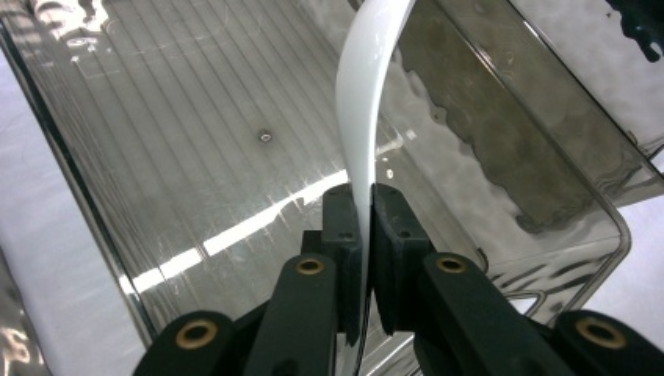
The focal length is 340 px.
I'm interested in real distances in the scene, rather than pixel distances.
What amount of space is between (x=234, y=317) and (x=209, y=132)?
0.308 feet

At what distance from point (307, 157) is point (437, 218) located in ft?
0.268

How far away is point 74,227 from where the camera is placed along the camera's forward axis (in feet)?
0.484

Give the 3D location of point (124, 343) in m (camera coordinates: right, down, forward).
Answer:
(-0.084, 0.063, 0.137)

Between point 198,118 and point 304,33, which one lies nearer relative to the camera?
point 198,118

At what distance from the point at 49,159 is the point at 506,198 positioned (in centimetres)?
21.5

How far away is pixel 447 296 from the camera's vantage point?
60 mm

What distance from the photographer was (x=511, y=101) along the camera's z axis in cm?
14.0

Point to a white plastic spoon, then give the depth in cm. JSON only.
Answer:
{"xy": [368, 101], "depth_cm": 9.4}

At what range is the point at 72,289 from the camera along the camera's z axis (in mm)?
139

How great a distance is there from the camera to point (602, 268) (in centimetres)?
11.8

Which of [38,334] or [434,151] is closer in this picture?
[38,334]

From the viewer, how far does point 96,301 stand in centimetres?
14.0

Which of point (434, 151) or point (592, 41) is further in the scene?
point (592, 41)

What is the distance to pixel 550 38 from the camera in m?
0.287

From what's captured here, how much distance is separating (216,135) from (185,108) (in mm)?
22

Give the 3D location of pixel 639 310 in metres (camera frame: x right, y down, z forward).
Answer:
(0.192, 0.077, 0.211)

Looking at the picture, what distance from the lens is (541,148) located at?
5.44 inches
